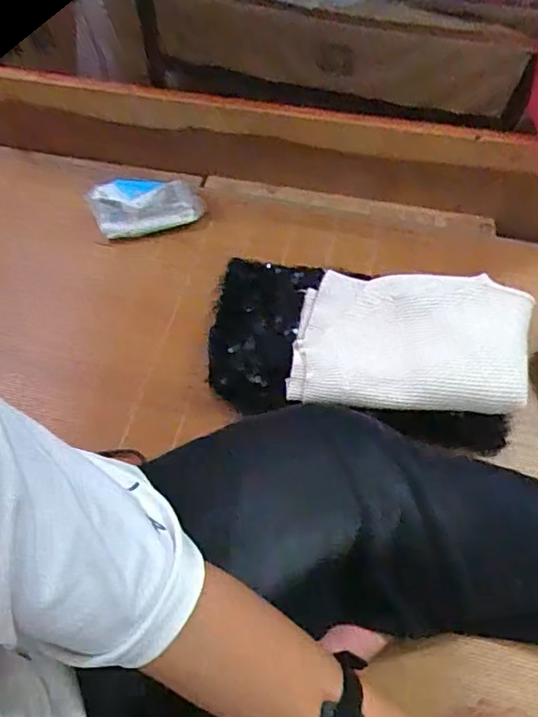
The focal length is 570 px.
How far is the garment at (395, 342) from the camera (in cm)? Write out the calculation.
Opposite edges: (293, 343), (528, 352)
Physical size ≈ 29.5 cm
Size in pixels = √((528 − 293)² + (352 − 343)²) = 235 px
Distance from the camera = focal length × physical size ÷ size in pixels = 570 × 29.5 ÷ 235 = 71.6 cm
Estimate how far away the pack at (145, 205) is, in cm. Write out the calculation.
Opposite edges: (94, 218), (196, 190)
Physical size ≈ 16.8 cm
Size in pixels = √((196 − 94)² + (218 − 190)²) = 106 px
Distance from the camera = focal length × physical size ÷ size in pixels = 570 × 16.8 ÷ 106 = 90.3 cm
